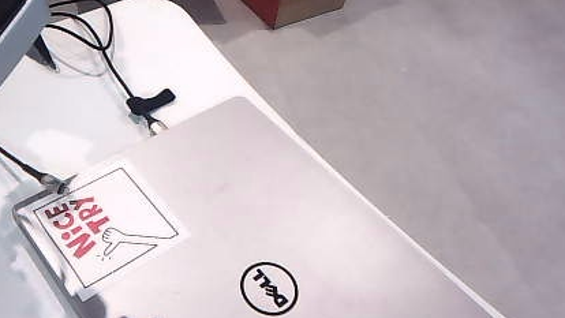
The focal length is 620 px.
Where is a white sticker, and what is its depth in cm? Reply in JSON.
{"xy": [107, 225], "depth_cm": 45.5}
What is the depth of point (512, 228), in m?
1.39
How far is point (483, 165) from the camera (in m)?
1.52
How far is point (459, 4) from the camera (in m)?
2.05
